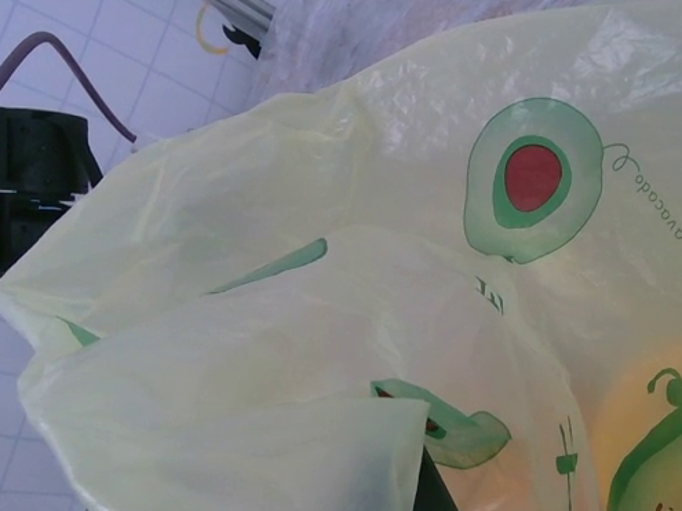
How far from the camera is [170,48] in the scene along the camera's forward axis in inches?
31.17

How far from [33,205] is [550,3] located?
1.243 feet

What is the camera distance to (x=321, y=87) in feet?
1.87

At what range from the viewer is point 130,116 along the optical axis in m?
0.77

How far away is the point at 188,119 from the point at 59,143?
418 mm

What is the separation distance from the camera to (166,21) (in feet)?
2.58

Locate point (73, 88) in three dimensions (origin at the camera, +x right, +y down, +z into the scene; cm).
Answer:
(-34.6, -21.6, 73.2)

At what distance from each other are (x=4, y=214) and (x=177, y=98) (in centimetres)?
44.9

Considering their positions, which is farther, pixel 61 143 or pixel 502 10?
pixel 61 143

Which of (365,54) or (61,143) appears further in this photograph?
(365,54)

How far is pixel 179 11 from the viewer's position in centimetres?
79.6

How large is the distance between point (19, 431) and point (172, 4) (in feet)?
2.01

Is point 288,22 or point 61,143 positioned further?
point 288,22

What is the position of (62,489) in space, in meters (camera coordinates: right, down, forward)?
(-0.375, 0.317, 0.746)

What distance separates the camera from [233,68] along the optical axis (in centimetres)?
84.2

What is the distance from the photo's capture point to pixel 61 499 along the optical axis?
74.5 centimetres

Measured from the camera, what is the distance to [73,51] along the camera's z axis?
729 mm

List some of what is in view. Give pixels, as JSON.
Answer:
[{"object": "plastic bag", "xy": [353, 215]}]
